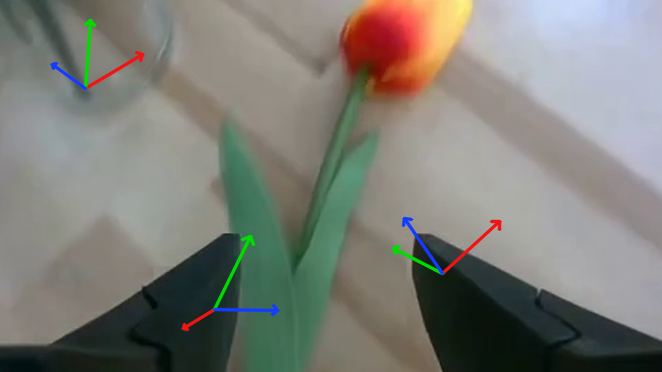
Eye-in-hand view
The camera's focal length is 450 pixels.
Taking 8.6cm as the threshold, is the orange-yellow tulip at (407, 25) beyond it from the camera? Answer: yes
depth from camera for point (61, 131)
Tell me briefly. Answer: The range from the camera to point (61, 131) is 15.2cm.
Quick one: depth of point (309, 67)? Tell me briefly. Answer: The camera sees point (309, 67) at a depth of 16.3cm.
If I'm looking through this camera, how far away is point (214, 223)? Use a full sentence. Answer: As far as I can tell, point (214, 223) is 14.7cm from the camera.
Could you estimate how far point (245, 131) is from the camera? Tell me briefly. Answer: Point (245, 131) has a depth from the camera of 15.6cm.
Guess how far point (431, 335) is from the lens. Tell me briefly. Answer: In this image, the depth of point (431, 335) is roughly 9.7cm.
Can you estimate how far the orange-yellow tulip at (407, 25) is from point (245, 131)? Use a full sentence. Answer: Taking depth into account, point (245, 131) and the orange-yellow tulip at (407, 25) are 6.4cm apart.
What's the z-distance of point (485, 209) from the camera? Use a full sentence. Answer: Seen from the camera, point (485, 209) lies at a depth of 15.2cm.
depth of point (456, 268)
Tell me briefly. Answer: Looking through the camera, point (456, 268) is about 8.6cm away.
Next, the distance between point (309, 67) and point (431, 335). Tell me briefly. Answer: distance from point (309, 67) to point (431, 335) is roughly 10.4cm
